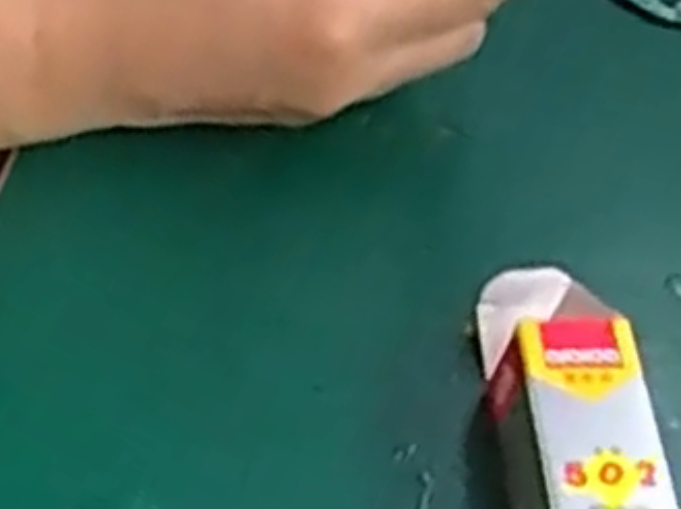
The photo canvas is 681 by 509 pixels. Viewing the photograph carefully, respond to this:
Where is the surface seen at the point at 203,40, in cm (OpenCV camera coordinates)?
(-3.7, -5.8, 37.2)

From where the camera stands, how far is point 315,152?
415 millimetres

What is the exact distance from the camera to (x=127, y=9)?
14.71 inches

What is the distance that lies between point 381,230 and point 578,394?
0.352 feet

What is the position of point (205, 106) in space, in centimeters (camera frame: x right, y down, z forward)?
(-3.8, -4.2, 38.7)

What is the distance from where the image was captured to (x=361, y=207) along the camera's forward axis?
1.338ft

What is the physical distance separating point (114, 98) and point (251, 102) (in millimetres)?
39

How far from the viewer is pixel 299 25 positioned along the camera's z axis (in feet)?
1.191

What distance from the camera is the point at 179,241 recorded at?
399 millimetres

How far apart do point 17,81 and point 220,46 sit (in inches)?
2.26

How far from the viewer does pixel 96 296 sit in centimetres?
37.7

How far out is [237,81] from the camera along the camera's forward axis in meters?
0.377

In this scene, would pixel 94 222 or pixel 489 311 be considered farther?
pixel 94 222

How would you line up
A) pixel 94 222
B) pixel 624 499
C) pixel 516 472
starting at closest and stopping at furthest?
1. pixel 624 499
2. pixel 516 472
3. pixel 94 222

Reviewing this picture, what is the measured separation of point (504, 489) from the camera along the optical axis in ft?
1.075

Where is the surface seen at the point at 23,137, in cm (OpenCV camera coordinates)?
(-9.3, -3.4, 39.4)

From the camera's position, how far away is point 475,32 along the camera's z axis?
39.6 cm

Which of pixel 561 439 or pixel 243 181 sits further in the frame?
pixel 243 181

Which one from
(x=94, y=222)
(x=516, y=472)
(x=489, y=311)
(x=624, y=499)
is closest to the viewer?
(x=624, y=499)

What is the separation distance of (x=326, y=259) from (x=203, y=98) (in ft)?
0.193

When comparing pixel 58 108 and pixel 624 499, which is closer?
pixel 624 499

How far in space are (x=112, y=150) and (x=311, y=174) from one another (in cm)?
6.1

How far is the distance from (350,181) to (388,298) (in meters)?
0.043
